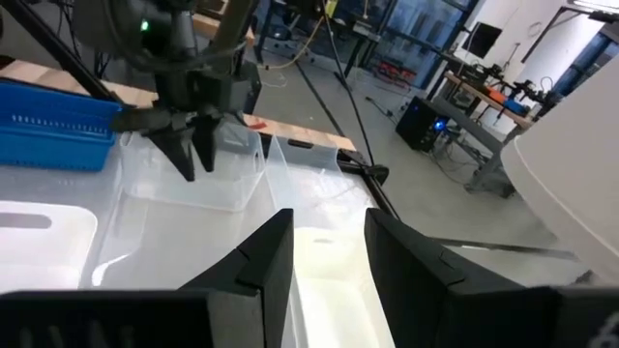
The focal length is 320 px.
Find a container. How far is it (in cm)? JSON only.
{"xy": [220, 189], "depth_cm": 52.1}
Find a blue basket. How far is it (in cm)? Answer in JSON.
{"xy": [56, 135], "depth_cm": 38.8}
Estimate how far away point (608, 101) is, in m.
0.200
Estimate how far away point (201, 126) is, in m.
0.409
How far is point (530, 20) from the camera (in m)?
4.249
